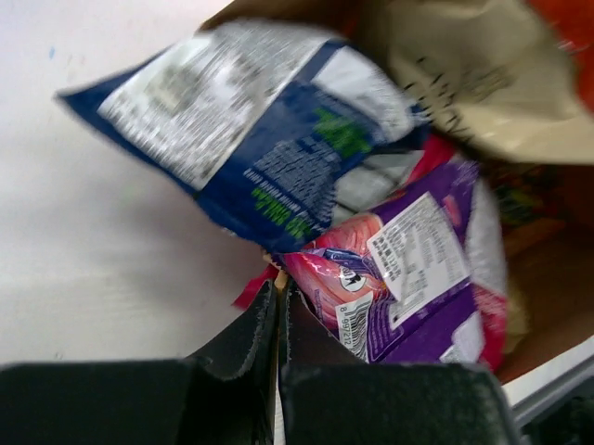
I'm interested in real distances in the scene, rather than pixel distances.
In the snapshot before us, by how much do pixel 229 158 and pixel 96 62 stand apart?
177 millimetres

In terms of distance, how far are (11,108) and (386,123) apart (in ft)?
0.740

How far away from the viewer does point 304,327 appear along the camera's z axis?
0.094 m

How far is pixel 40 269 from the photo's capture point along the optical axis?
0.662 ft

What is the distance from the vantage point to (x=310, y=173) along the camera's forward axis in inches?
6.36

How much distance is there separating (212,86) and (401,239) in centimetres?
11.0

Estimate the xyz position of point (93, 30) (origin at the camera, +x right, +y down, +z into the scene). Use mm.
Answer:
(-155, -144, 264)

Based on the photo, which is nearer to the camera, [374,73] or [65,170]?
[374,73]

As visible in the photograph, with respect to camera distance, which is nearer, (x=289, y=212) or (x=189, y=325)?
(x=289, y=212)

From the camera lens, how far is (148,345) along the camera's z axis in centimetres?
21.7

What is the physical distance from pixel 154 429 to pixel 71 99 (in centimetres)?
17.3

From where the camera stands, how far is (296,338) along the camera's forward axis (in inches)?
3.43

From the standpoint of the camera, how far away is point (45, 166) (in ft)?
0.721

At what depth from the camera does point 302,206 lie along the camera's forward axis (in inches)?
6.26

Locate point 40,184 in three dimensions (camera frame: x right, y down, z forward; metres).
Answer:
(-0.158, -0.025, 0.215)

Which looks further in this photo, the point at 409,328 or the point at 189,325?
the point at 189,325

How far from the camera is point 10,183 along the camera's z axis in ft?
0.681
